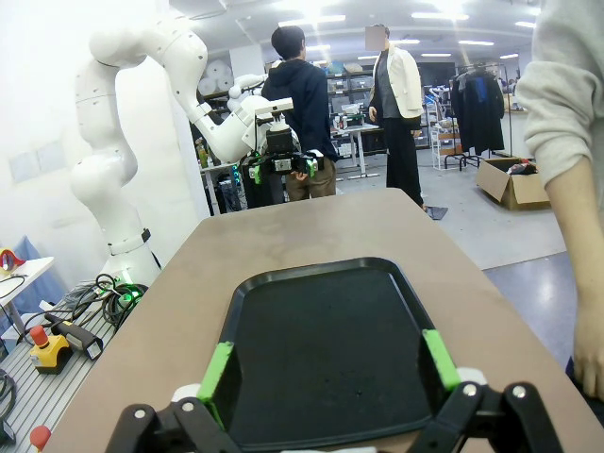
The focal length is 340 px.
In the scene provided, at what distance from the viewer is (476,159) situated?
4.557 m

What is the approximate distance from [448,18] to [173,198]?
5.274m

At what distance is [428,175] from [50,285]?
14.842 feet

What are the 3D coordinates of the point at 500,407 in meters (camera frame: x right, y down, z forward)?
(0.064, 0.055, 0.086)

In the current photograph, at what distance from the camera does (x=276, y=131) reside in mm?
636

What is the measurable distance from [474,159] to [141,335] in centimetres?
528.5

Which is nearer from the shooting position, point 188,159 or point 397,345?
point 397,345

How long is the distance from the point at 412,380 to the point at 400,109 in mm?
2601

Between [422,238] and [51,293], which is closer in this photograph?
[422,238]

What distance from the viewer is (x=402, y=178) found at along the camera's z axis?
2.779 meters

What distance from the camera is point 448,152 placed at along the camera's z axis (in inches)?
179.60

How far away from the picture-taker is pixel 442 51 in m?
5.454

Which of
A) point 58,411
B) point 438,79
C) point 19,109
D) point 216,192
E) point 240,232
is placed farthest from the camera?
point 438,79

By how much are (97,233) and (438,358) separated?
7.342 feet

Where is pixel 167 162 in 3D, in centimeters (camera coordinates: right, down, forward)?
(-74.2, -40.7, 174.5)

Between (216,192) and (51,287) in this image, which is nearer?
(51,287)

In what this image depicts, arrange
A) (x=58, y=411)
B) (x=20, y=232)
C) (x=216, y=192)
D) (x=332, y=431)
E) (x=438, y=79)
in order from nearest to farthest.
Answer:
(x=332, y=431), (x=58, y=411), (x=20, y=232), (x=216, y=192), (x=438, y=79)

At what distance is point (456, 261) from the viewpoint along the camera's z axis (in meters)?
0.527

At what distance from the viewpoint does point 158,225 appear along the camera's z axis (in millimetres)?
1885

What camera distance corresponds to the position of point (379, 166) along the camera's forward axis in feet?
17.279

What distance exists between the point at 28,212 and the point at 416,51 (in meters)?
6.391

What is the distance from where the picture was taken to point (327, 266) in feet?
1.876

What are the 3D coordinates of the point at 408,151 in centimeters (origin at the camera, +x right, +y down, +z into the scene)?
(88.5, -70.9, 267.6)
